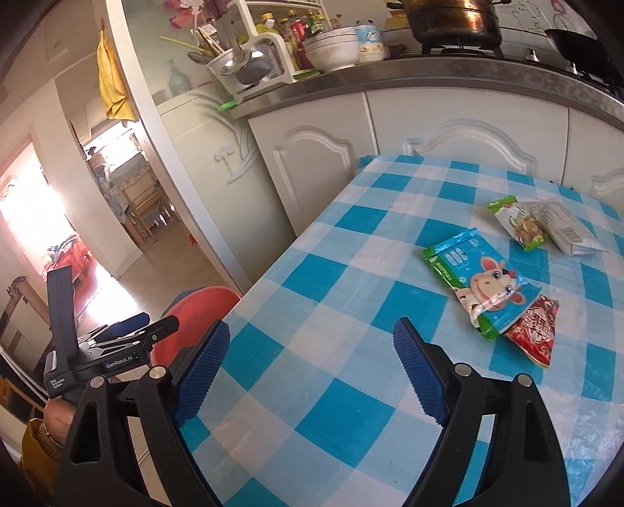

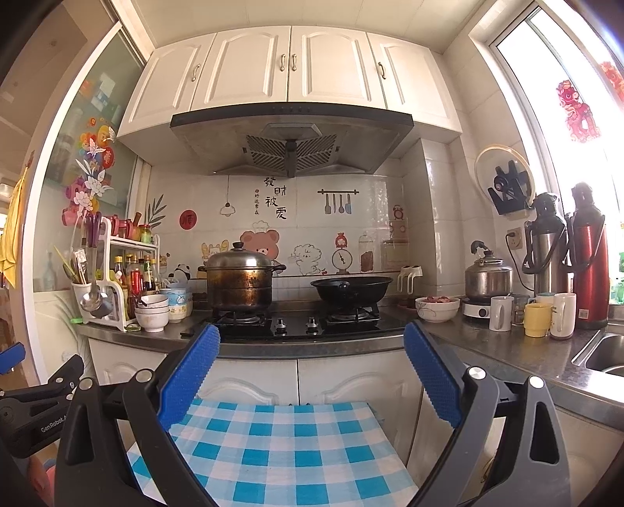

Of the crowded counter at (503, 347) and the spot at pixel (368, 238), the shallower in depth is the crowded counter at (503, 347).
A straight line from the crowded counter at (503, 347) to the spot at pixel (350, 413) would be 44.2 cm long.
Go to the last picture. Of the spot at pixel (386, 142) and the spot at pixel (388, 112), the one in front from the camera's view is the spot at pixel (388, 112).
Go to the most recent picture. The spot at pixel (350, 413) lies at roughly 56.7 cm from the camera.
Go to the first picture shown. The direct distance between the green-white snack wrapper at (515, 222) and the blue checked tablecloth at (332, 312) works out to 23.6 cm.
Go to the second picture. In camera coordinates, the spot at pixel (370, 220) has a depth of 122.3 cm.
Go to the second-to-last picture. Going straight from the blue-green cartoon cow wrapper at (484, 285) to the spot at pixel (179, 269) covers 183.0 cm.
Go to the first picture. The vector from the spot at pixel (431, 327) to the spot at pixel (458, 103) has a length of 38.5 cm.
